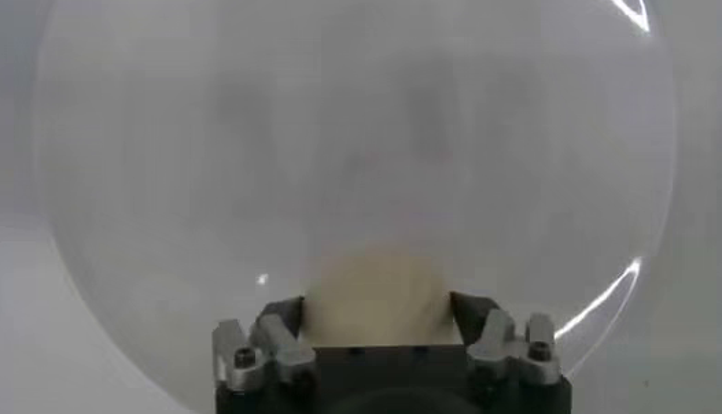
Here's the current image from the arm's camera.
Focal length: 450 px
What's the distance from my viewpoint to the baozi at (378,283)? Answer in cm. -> 23.5
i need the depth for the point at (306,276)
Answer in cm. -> 24.1
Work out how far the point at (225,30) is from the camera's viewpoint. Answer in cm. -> 23.0
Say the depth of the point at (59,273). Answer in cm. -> 23.8
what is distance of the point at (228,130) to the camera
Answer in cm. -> 23.4
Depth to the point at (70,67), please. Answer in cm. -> 21.5
